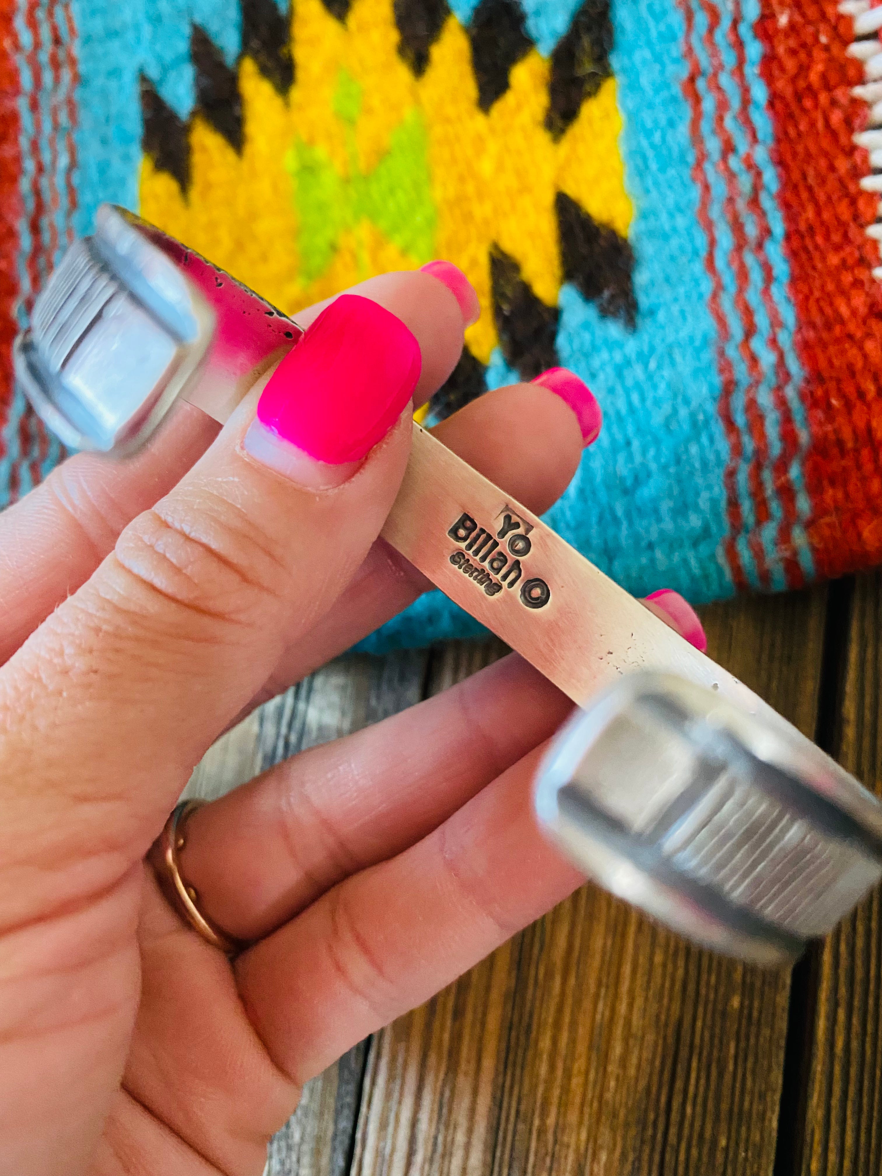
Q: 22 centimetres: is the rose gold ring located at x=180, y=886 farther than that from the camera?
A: No.
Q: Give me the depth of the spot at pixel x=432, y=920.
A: It's about 15.5 centimetres away.
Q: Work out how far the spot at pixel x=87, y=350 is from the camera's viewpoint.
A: I'd estimate 13.4 centimetres.
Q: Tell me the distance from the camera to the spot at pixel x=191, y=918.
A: 16.1 centimetres from the camera.
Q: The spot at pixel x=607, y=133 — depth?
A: I'd estimate 18.0 centimetres.
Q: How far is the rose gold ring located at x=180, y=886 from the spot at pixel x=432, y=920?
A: That's roughly 3.2 centimetres.
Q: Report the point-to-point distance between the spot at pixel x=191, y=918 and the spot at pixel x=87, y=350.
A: ~7.0 centimetres
